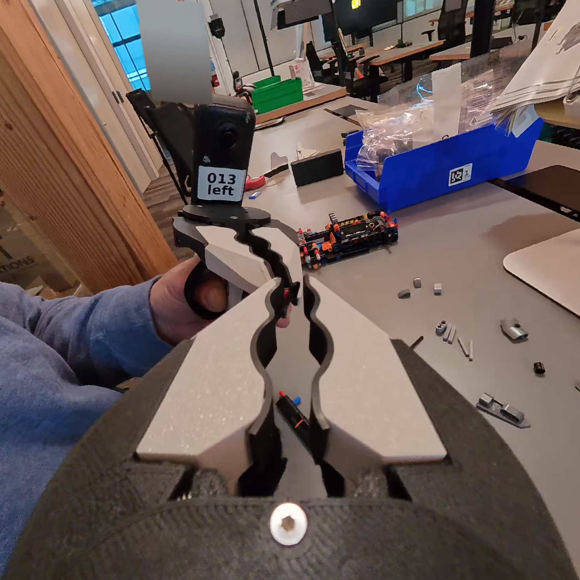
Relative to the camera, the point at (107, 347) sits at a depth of 12.4 in.
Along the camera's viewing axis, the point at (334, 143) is 42.6 in out.
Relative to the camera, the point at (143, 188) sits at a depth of 179.7 in.
